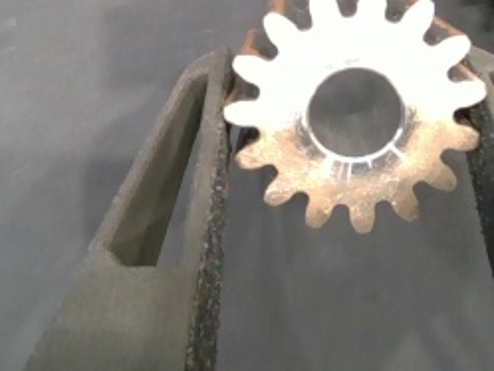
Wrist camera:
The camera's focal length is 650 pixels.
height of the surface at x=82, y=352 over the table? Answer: 11.8 cm
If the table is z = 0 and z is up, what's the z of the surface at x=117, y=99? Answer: 0.0 cm
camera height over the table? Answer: 18.1 cm
